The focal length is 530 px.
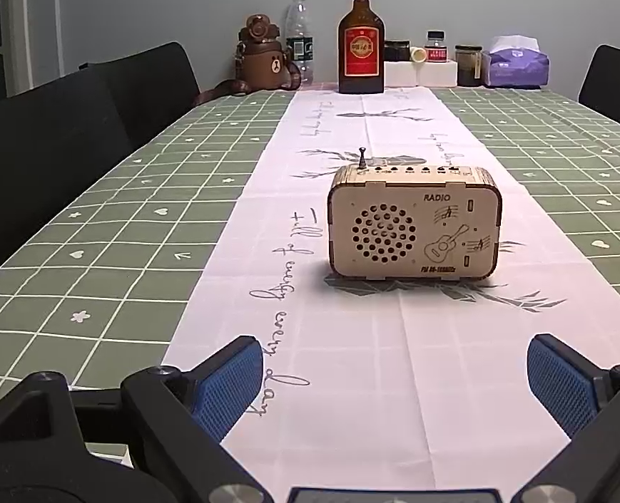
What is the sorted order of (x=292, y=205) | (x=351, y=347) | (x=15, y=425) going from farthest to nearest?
(x=292, y=205) → (x=351, y=347) → (x=15, y=425)

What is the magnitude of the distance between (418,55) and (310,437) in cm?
105.1

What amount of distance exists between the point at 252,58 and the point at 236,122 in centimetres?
32.8

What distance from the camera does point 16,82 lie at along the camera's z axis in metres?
1.245

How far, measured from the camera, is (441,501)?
0.061m

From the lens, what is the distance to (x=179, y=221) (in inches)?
18.82

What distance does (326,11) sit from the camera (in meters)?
1.145

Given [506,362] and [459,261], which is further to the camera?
[459,261]

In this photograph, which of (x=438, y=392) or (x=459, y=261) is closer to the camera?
(x=438, y=392)

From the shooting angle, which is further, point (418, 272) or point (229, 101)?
point (229, 101)

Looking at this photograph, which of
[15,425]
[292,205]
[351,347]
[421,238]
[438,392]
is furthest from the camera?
[292,205]

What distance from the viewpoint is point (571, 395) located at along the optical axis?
0.112 meters

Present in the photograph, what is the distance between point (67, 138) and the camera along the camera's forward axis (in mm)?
596

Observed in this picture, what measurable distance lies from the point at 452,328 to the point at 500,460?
105 mm

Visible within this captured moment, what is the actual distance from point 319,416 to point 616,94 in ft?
3.117

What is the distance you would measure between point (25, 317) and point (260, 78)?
0.902 m

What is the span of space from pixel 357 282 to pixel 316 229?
10.0 cm

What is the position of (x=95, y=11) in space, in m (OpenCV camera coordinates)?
(-0.560, -0.583, 1.170)

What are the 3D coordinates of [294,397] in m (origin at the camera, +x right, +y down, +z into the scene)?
(-0.009, 0.074, 0.263)

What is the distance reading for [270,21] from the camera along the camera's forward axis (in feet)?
3.643

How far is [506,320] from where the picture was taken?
0.309m

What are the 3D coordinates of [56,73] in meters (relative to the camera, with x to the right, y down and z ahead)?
(-0.685, -0.447, 1.237)

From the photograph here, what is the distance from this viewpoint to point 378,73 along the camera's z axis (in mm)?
1048
